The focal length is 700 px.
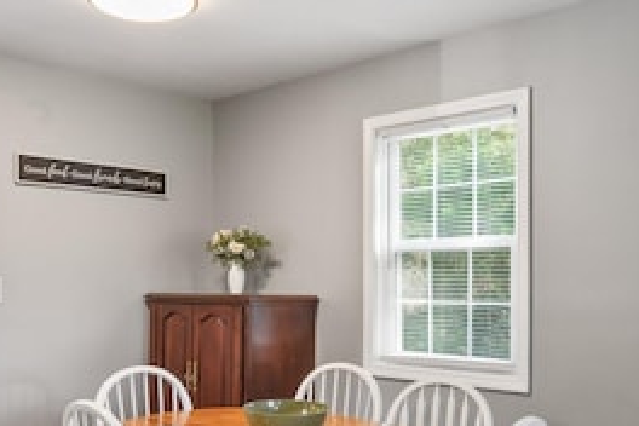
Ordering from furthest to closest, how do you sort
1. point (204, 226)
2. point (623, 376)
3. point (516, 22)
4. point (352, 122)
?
point (204, 226), point (352, 122), point (516, 22), point (623, 376)

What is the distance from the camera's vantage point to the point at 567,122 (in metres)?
2.92

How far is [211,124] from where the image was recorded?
4.48 m

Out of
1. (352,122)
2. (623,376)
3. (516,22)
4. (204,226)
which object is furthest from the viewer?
(204,226)

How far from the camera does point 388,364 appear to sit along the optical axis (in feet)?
11.2

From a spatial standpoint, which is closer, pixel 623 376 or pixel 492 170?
pixel 623 376

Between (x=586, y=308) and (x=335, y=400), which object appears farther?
(x=335, y=400)

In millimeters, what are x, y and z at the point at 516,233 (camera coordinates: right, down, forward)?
(847, 99, 3010)

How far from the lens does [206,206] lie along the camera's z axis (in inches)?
173

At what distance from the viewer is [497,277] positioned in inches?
123

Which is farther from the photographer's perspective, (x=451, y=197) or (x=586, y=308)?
(x=451, y=197)

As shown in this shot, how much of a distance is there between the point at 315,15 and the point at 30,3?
1165 millimetres

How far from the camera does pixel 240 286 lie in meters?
3.93

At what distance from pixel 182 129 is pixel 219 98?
31 cm

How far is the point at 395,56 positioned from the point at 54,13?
5.15ft

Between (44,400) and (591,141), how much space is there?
2894 mm

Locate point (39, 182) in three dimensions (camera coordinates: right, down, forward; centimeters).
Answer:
(-144, -14, 363)

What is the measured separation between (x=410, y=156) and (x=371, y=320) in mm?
842

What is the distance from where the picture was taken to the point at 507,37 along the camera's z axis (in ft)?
10.3

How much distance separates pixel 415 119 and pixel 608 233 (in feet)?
3.53

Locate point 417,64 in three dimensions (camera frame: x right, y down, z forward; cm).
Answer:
(47, -69, 346)

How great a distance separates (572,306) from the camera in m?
2.82

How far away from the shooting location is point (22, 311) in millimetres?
3510
